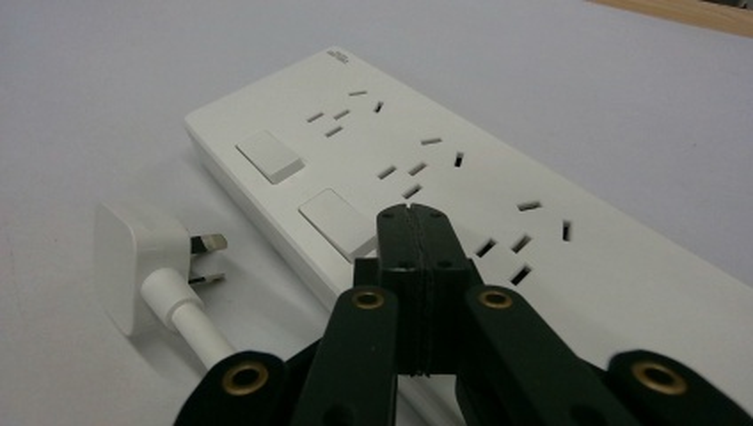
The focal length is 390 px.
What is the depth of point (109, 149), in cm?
18.9
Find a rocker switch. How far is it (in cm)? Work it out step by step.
Location: (340, 220)
Opposite edges: (325, 238), (354, 209)
Size in the image = √((354 - 325)² + (238 - 209)²) = 41 px
Real size ≈ 1.3 cm
Depth = focal length × real size / size in the image = 390 × 1.3 / 41 = 12.4 cm
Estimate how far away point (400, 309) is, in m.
0.078
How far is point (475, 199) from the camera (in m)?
0.127
